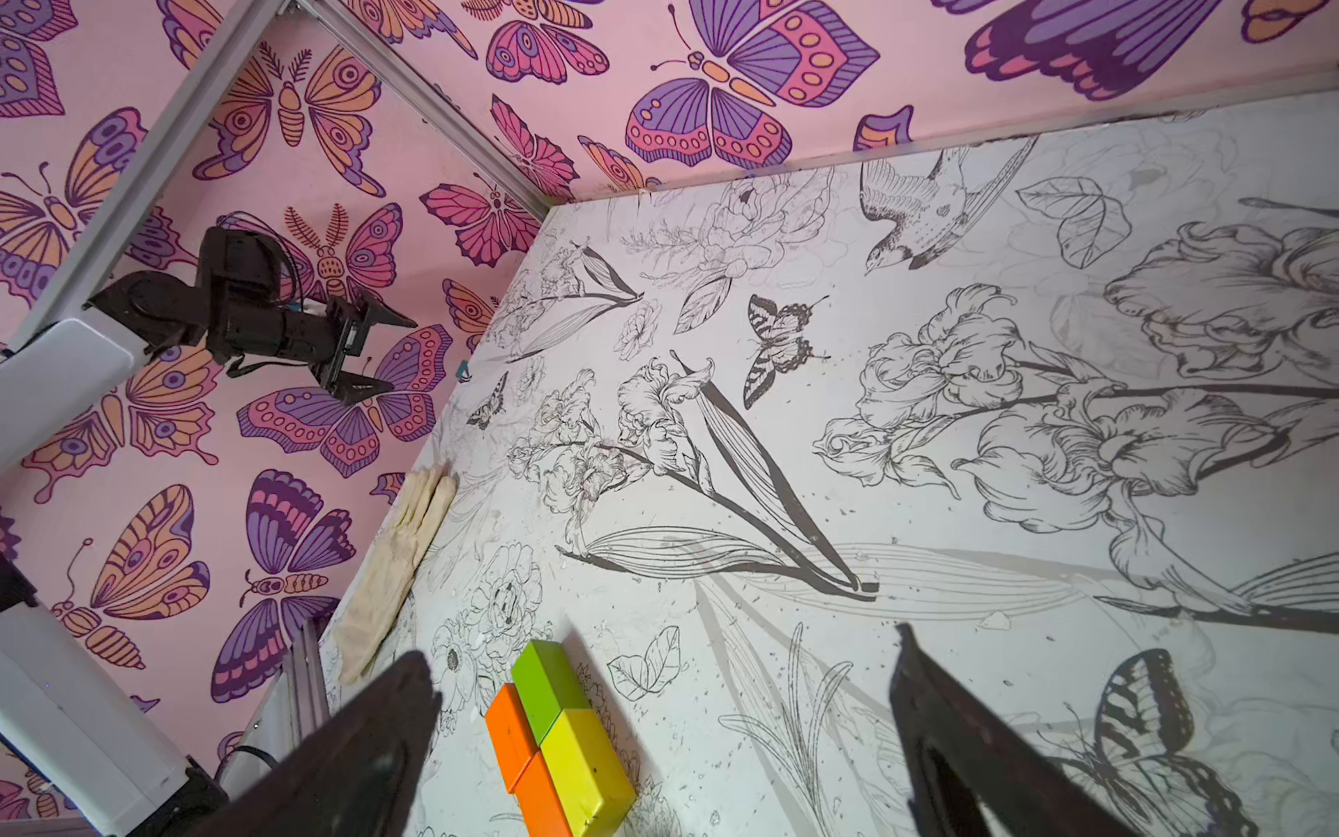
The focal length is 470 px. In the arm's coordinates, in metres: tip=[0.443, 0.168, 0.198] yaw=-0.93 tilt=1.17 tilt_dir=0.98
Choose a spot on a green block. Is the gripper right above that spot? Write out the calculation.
Green block: at (541, 672)
Going straight down, the gripper lands at: (911, 721)
Error right in the image ≈ -0.233 m
Error up in the image ≈ 0.032 m
Image right, in the arm's axes = (cos(yaw), sin(yaw)) = (cos(-0.93), sin(-0.93)) = (0.598, -0.802)
Image up, in the arm's axes = (-sin(yaw), cos(yaw)) = (0.802, 0.598)
Move = error right × image right + error up × image up = -0.233 × (0.598, -0.802) + 0.032 × (0.802, 0.598) = (-0.114, 0.206) m
Goal = tip + move = (0.443, 0.168) + (-0.114, 0.206) = (0.329, 0.374) m
Length of the move = √((-0.114)² + 0.206²) = 0.235 m
Lined up (within 0.02 m)? 0.235 ≥ 0.02, so no
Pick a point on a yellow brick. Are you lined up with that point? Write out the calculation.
Yellow brick: at (593, 786)
Going straight down, the gripper lands at: (911, 721)
Error right in the image ≈ -0.176 m
Error up in the image ≈ -0.027 m
Image right, in the arm's axes = (cos(yaw), sin(yaw)) = (cos(-0.93), sin(-0.93)) = (0.598, -0.802)
Image up, in the arm's axes = (-sin(yaw), cos(yaw)) = (0.802, 0.598)
Move = error right × image right + error up × image up = -0.176 × (0.598, -0.802) + (-0.027) × (0.802, 0.598) = (-0.127, 0.125) m
Goal = tip + move = (0.443, 0.168) + (-0.127, 0.125) = (0.316, 0.293) m
Length of the move = √((-0.127)² + 0.125²) = 0.178 m
Lined up (within 0.02 m)? 0.178 ≥ 0.02, so no
